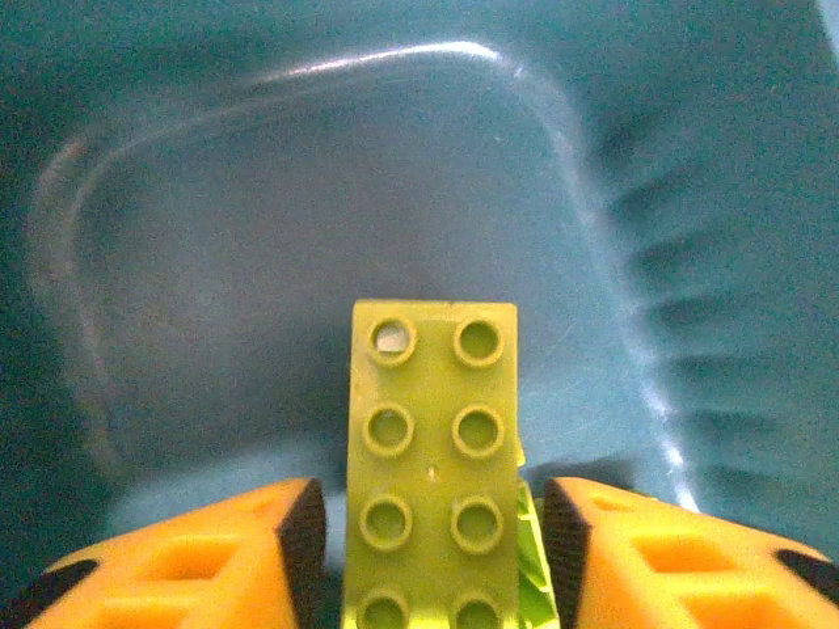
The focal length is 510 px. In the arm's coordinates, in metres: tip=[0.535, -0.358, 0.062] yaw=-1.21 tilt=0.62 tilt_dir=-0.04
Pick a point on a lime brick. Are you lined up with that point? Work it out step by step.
Lime brick: at (433, 447)
Where the gripper would land if lowered straight down: (433, 502)
Offset right in the image ≈ -0.003 m
Offset up in the image ≈ 0.011 m
Image right, in the arm's axes = (cos(yaw), sin(yaw)) = (cos(-1.21), sin(-1.21)) = (0.353, -0.936)
Image up, in the arm's axes = (-sin(yaw), cos(yaw)) = (0.936, 0.353)
Move = offset right × image right + offset up × image up = -0.003 × (0.353, -0.936) + 0.011 × (0.936, 0.353) = (0.009, 0.007) m
Target = tip + move = (0.535, -0.358) + (0.009, 0.007) = (0.544, -0.351) m
Length of the move = √(0.009² + 0.007²) = 0.011 m
Lined up (within 0.02 m)? 0.011 < 0.02, so yes
